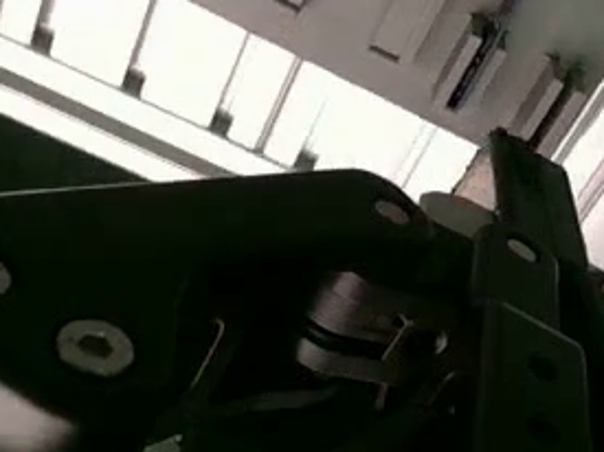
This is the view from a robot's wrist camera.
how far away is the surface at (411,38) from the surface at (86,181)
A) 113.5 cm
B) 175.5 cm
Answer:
A
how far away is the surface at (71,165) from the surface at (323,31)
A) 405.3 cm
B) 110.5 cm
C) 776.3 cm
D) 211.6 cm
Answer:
B
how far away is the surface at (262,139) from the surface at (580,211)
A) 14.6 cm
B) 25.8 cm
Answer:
A
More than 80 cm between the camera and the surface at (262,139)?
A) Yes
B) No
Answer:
B
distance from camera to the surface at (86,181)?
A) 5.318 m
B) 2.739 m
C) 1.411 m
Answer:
C
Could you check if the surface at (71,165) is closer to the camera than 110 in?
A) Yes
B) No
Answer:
A
